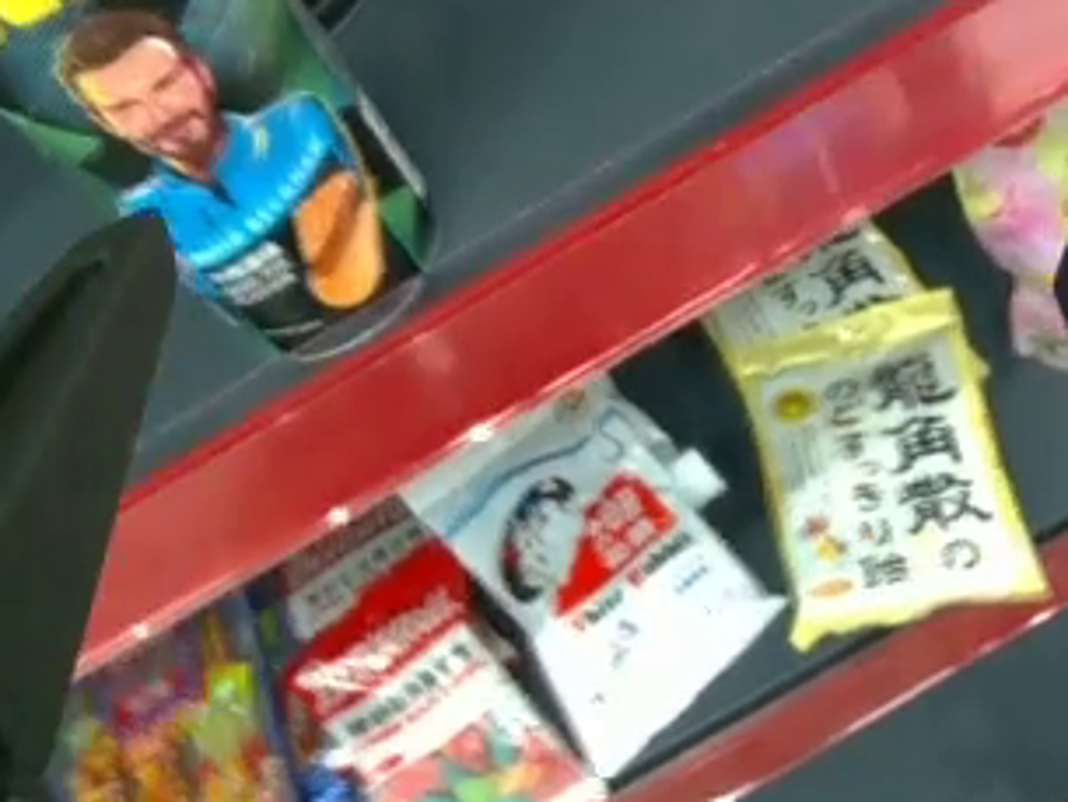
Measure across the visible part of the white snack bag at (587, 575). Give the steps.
True span ~ 11.9 cm
Opposite edges: (518, 625), (689, 503)
Apparent span = sqrt((689 - 518)**2 + (625 - 503)**2) = 210 px
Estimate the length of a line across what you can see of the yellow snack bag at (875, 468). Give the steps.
True span ~ 12.3 cm
Opposite edges: (769, 493), (991, 442)
Apparent span = sqrt((991 - 769)**2 + (493 - 442)**2) = 228 px
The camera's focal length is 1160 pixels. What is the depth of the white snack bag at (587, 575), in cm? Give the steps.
Distance from the camera = focal length * true span / apparent span = 1160 * 11.9 / 210 = 65.7 cm
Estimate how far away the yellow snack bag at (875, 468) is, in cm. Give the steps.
Distance from the camera = focal length * true span / apparent span = 1160 * 12.3 / 228 = 62.6 cm
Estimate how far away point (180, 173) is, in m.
0.248
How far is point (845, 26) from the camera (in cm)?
28.9
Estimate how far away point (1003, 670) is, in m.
0.947
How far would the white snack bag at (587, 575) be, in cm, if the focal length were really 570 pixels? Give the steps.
Distance from the camera = focal length * true span / apparent span = 570 * 11.9 / 210 = 32.3 cm
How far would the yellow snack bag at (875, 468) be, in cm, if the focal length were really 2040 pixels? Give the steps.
Distance from the camera = focal length * true span / apparent span = 2040 * 12.3 / 228 = 110.1 cm
